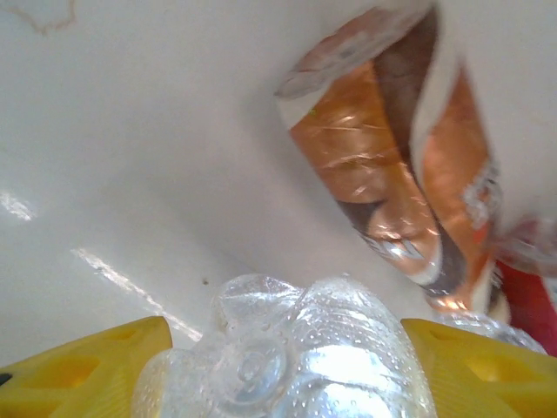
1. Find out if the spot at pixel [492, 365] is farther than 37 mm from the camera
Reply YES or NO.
YES.
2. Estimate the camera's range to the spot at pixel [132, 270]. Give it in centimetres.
About 14.1 cm.
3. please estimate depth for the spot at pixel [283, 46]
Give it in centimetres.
About 13.9 cm.
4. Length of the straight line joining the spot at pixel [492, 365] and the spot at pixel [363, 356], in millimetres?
About 26 mm.
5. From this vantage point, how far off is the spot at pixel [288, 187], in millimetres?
About 154 mm.
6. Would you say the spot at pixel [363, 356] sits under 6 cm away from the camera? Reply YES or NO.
NO.
